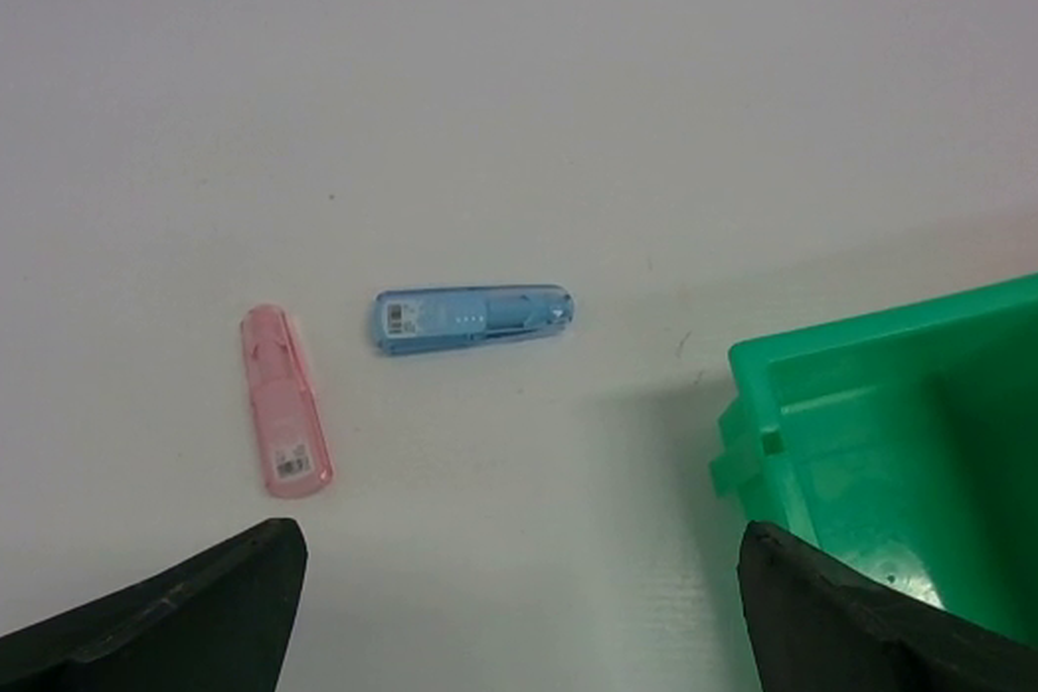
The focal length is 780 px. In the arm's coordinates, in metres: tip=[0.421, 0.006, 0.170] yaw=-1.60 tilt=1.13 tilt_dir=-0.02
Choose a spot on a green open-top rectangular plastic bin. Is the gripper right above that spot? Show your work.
Green open-top rectangular plastic bin: pixel (1017, 441)
Spot straight below the gripper: (546, 593)
Gap right in the image ≈ 0.184 m
Gap up in the image ≈ 0.053 m
Image right, in the arm's axes = (cos(yaw), sin(yaw)) = (cos(-1.60), sin(-1.60)) = (-0.029, -1.000)
Image up, in the arm's axes = (-sin(yaw), cos(yaw)) = (1.000, -0.029)
Move = gap right × image right + gap up × image up = 0.184 × (-0.029, -1.000) + 0.053 × (1.000, -0.029) = (0.048, -0.186) m
Goal = tip + move = (0.421, 0.006) + (0.048, -0.186) = (0.469, -0.180) m
Length of the move = √(0.048² + (-0.186)²) = 0.192 m
Lined up (within 0.02 m)? 0.192 ≥ 0.02, so no
